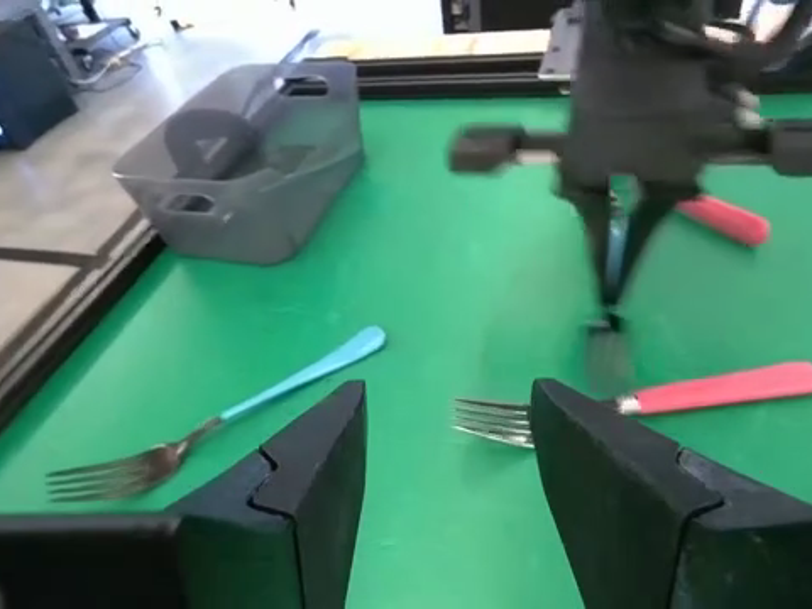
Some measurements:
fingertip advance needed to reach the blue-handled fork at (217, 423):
18.5 cm
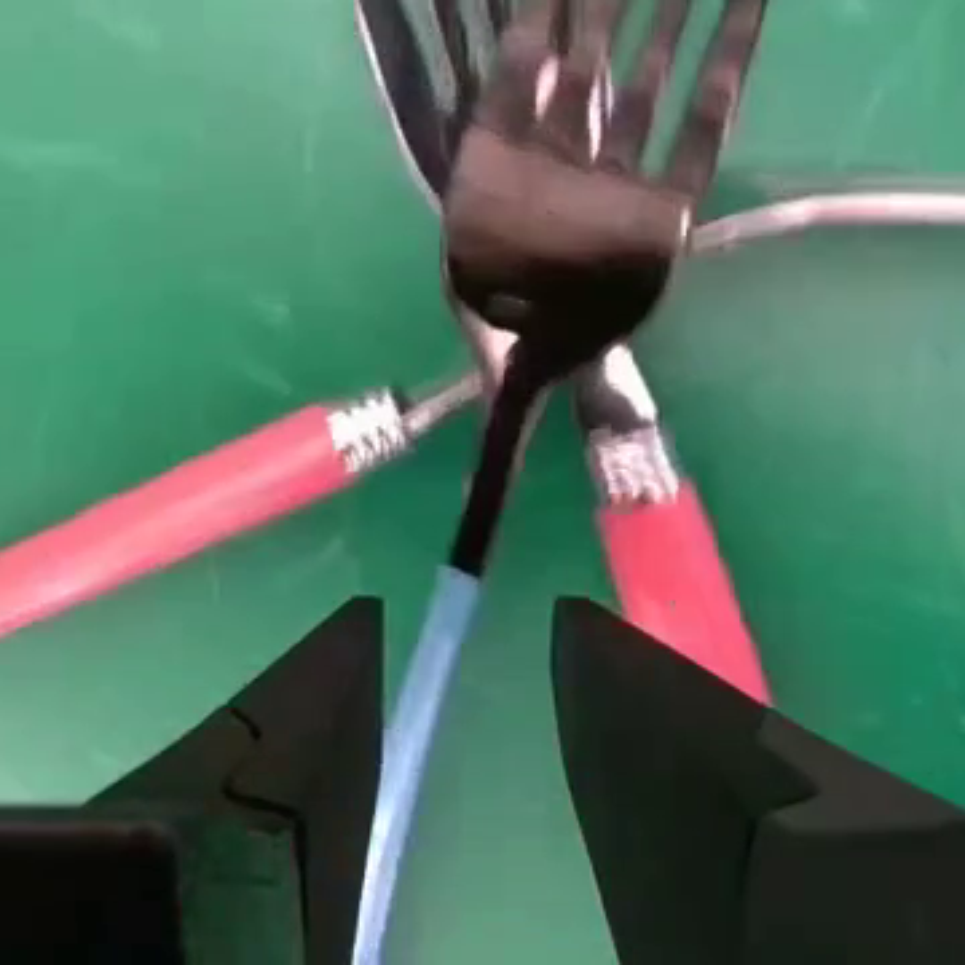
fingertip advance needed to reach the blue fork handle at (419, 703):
1.3 cm
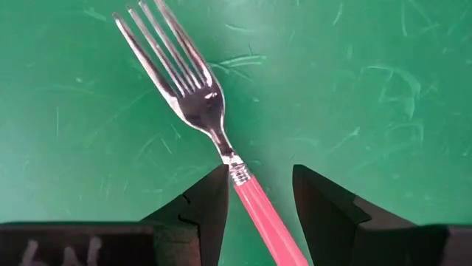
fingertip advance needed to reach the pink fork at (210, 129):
2.2 cm
